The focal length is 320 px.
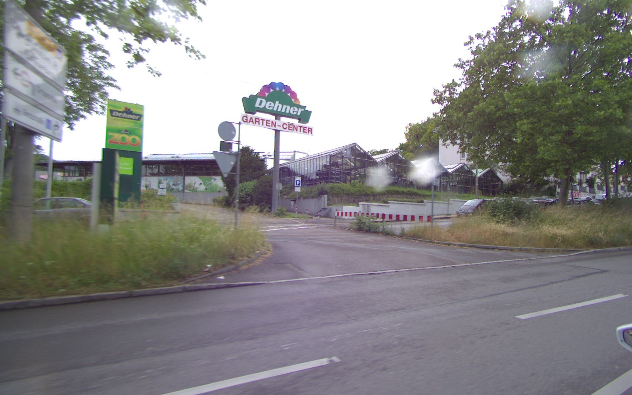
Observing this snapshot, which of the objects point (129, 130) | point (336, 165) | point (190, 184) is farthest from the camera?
point (190, 184)

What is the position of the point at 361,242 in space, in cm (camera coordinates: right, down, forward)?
(158, 149, 1178)

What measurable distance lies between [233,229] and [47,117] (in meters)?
4.49

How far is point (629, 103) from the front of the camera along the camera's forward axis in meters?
13.1

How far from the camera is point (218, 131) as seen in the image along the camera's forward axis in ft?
32.2

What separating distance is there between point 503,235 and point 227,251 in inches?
411

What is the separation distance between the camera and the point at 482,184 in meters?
50.3

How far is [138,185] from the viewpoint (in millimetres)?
20520

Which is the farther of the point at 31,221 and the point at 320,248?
the point at 320,248

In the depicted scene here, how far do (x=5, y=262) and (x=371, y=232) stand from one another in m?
12.3

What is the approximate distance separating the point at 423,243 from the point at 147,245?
9.36 meters

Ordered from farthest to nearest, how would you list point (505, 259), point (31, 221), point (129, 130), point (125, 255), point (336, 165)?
point (336, 165), point (129, 130), point (505, 259), point (31, 221), point (125, 255)

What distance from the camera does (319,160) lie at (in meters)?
40.2

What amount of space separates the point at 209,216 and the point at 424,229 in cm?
939

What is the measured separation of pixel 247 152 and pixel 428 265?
29377mm

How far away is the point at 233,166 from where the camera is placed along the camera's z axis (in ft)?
32.7

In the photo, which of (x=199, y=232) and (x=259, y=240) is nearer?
(x=199, y=232)

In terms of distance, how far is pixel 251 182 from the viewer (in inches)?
1172

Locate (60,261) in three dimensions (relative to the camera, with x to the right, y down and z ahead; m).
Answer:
(-4.55, 1.04, 5.71)

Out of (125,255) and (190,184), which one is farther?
(190,184)

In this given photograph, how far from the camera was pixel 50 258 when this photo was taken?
5783 millimetres

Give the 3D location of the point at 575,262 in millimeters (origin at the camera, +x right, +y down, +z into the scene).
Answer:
(6880, 1615, 8670)

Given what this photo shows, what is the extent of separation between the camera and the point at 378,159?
35194 millimetres
